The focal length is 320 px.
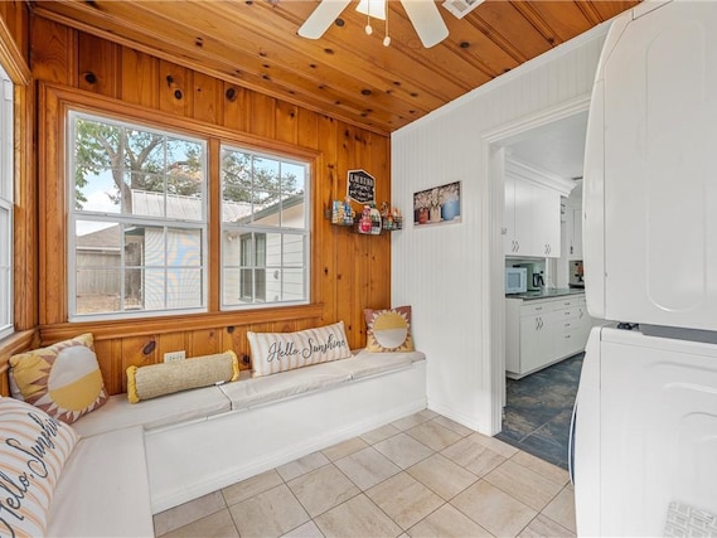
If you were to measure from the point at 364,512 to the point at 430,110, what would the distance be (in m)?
2.90

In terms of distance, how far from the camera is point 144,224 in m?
2.02

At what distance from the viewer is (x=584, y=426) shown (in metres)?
1.04

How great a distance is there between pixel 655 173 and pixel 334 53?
5.98 feet

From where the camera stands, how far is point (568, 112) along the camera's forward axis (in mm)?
1930

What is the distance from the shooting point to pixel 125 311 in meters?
1.97

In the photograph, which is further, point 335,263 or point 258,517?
point 335,263

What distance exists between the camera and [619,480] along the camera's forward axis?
3.18 ft

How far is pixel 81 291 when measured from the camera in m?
1.84

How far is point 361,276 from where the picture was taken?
303cm

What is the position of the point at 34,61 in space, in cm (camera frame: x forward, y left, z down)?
(165, 176, -113)

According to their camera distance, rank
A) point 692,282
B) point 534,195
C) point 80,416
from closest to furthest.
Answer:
point 692,282 → point 80,416 → point 534,195

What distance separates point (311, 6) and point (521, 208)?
10.2ft

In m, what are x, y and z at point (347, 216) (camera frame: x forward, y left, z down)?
(2.73, 0.10, -0.46)

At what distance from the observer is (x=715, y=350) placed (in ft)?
2.68

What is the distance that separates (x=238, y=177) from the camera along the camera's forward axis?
2415 millimetres

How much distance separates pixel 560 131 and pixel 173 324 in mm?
3466

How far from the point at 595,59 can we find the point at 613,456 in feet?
6.58

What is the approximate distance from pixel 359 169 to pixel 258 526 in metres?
2.70

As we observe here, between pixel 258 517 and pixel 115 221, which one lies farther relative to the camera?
pixel 115 221

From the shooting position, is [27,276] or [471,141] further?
[471,141]

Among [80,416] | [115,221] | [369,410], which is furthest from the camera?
[369,410]

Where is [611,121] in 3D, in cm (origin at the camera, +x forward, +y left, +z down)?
(99, -77, -45)
